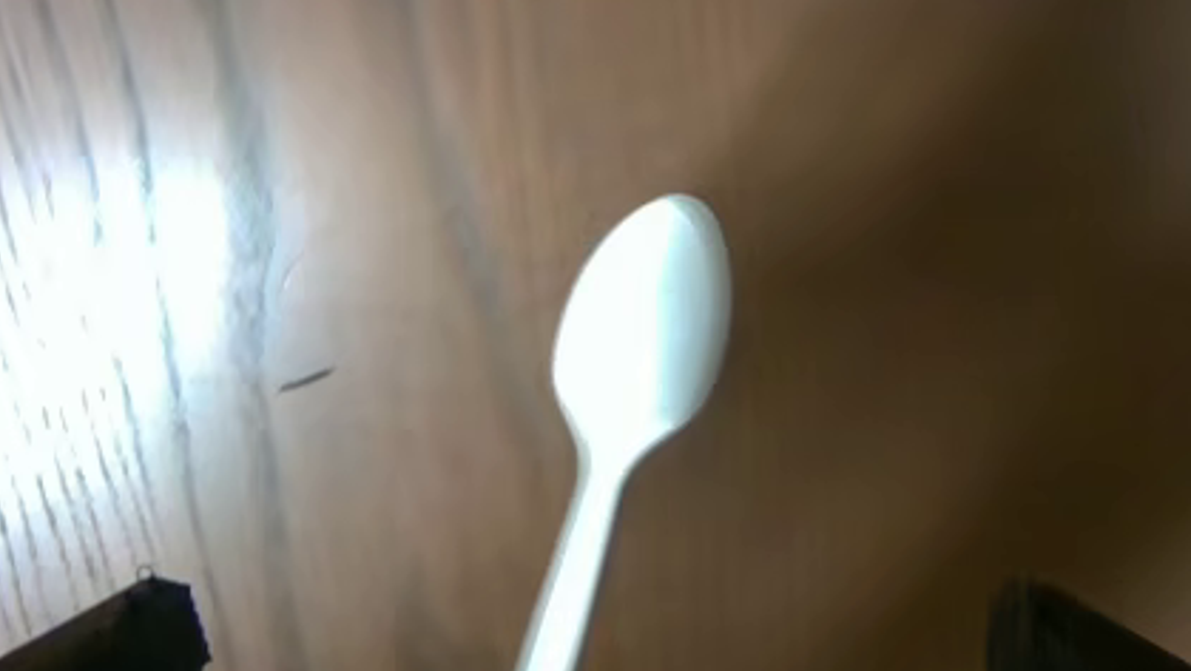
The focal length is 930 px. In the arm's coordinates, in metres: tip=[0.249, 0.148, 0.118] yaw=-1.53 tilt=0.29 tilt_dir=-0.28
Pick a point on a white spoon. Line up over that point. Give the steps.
White spoon: pixel (643, 328)
Where the gripper would land: (530, 345)
Error right in the image ≈ 0.027 m
Error up in the image ≈ 0.005 m
Image right, in the arm's axes = (cos(yaw), sin(yaw)) = (cos(-1.53), sin(-1.53)) = (0.041, -0.999)
Image up, in the arm's axes = (-sin(yaw), cos(yaw)) = (0.999, 0.041)
Move = error right * image right + error up * image up = 0.027 * (0.041, -0.999) + 0.005 * (0.999, 0.041) = (0.006, -0.027) m
Target = tip + move = (0.249, 0.148) + (0.006, -0.027) = (0.255, 0.121) m
Distance to move = sqrt(0.006^2 + (-0.027)^2) = 0.028 m
Lined up before moving (within 0.02 m)? 0.028 >= 0.02, so no
